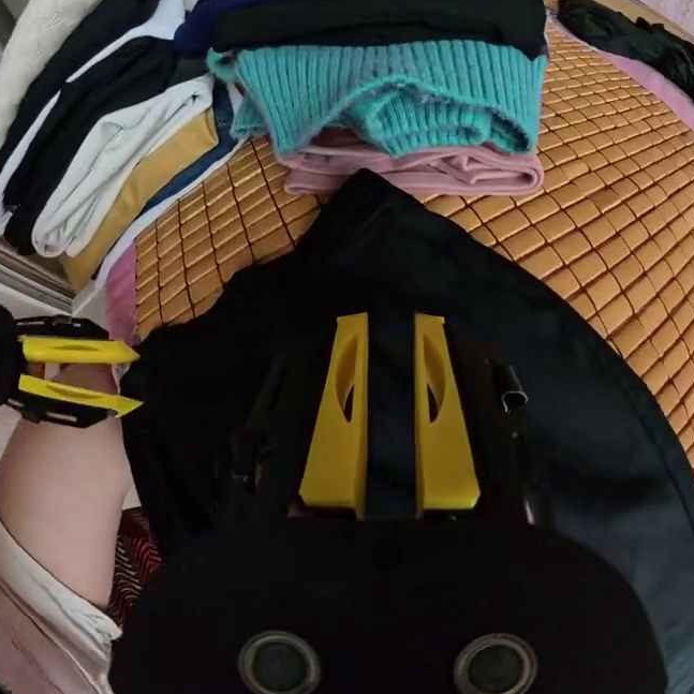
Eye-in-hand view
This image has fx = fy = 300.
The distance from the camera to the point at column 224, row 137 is 26.4 cm.
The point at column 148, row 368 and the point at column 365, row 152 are 25.7 cm apart.
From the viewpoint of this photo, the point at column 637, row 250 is 17.4 cm away.
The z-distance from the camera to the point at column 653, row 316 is 16.2 cm.
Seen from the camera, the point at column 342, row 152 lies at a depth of 21.2 cm.
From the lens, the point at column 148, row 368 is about 23.5 cm away.
